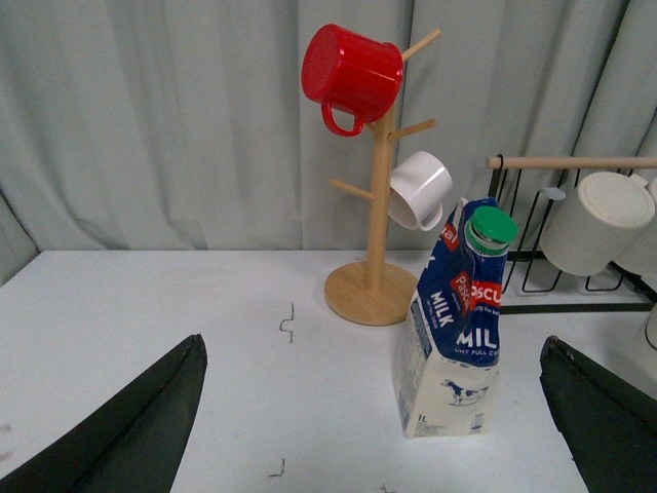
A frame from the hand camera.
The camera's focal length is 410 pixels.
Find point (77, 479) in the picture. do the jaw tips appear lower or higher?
In the picture, the jaw tips appear higher than point (77, 479).

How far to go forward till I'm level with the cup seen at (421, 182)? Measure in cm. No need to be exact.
I'd say 36 cm.

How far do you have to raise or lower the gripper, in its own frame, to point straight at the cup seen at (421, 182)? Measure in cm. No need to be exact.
It's 9 cm down.

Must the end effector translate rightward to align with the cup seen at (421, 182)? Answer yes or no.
Yes

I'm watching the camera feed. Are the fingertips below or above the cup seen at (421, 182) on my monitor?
The fingertips appear below the cup seen at (421, 182) in the shot.

